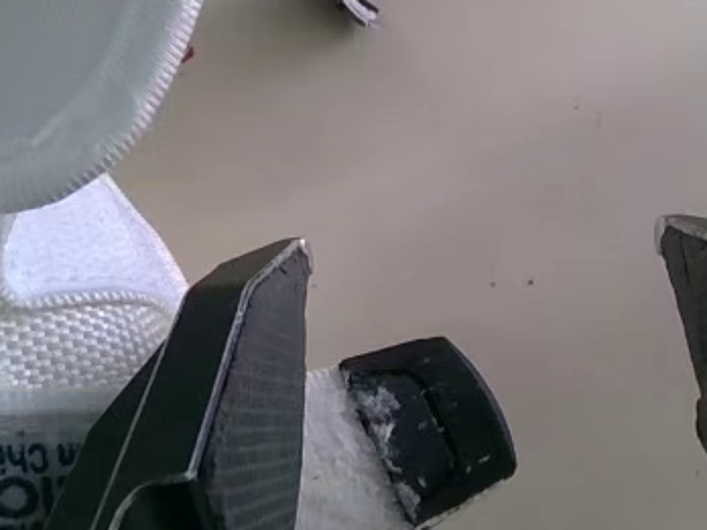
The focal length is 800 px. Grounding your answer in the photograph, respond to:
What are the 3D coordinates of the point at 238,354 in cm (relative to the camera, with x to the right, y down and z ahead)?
(-1.0, 0.8, 7.5)

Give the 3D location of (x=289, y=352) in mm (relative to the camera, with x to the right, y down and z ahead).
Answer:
(-7, 10, 93)

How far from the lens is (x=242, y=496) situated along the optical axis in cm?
7.2

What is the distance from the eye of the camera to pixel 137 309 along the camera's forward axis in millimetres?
110

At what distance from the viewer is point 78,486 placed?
2.59 inches

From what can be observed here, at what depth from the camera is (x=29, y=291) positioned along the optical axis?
0.10 m

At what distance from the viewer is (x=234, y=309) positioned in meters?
0.08

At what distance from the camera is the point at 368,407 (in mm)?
108

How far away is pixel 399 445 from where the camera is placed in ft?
0.35

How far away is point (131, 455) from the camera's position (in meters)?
0.07

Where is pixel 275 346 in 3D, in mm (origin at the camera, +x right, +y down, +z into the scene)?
(-8, 9, 87)

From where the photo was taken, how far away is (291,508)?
0.09m
